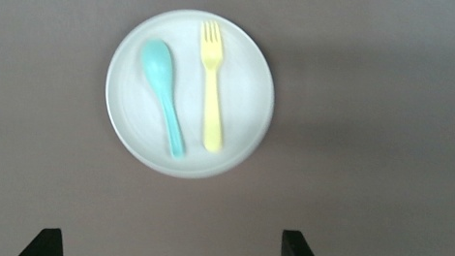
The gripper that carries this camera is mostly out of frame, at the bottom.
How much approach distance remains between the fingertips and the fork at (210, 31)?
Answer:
The fork at (210, 31) is 0.289 m ahead.
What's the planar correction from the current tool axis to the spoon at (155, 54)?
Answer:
The alignment correction needed for the spoon at (155, 54) in the tool frame is 0.037 m to the left and 0.105 m up.
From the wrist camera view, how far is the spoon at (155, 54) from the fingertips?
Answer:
About 0.308 m.
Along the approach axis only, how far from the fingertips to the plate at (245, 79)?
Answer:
0.298 m.
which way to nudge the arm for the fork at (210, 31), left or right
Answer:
right
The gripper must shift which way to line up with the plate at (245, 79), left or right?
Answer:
Pretty sure it's right.
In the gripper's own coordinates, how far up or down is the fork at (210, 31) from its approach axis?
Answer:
The up/down move of the end effector in its own frame that lines it up with the fork at (210, 31) is 0.133 m up.
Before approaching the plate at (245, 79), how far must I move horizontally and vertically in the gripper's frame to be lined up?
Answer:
Go 0.070 m to the right and 0.077 m up.
